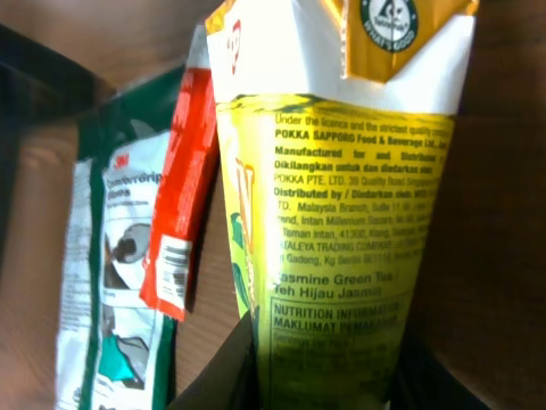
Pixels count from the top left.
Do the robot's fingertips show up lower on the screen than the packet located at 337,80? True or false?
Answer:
true
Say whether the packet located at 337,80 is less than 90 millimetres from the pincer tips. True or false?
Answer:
true
